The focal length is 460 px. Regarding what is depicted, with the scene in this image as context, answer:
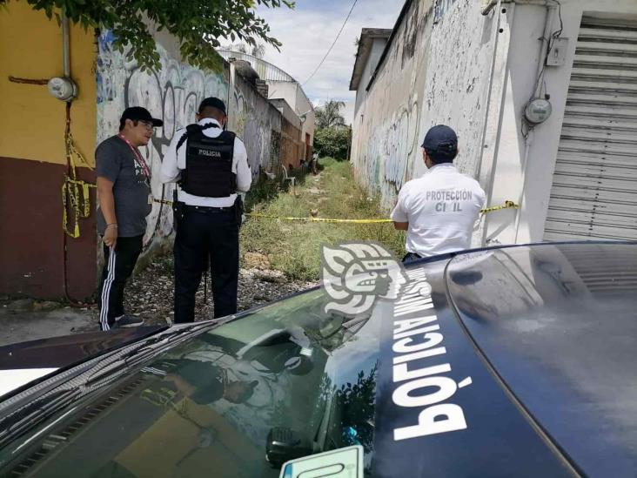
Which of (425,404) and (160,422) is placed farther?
(160,422)

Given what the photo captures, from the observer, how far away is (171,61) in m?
5.36

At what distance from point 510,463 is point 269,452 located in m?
0.50

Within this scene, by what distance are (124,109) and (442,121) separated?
4.00 m

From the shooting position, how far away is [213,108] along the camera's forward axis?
326cm

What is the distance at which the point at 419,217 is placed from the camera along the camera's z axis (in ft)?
9.22

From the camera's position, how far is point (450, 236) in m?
2.76

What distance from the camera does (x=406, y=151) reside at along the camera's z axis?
834 cm

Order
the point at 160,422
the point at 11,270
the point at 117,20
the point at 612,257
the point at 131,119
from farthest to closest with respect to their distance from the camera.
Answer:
the point at 11,270, the point at 131,119, the point at 117,20, the point at 612,257, the point at 160,422

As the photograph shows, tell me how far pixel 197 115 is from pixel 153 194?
224cm

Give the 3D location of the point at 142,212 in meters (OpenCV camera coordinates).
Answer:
(-1.27, -0.19, 3.33)

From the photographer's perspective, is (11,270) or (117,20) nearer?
(117,20)

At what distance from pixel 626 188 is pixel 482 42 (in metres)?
2.07

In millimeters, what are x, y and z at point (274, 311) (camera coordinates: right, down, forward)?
(-174, 286, 1833)

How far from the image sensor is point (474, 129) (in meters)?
4.90

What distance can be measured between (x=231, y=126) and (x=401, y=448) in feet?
26.2

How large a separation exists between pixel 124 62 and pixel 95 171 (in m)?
1.10

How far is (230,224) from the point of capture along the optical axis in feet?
11.1

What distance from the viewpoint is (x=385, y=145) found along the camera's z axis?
38.2ft

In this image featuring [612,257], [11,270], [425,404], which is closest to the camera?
[425,404]

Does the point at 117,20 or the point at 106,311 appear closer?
the point at 117,20

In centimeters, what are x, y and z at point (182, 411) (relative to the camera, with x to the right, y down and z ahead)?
(-34, 43, 116)

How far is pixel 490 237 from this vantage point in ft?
15.4
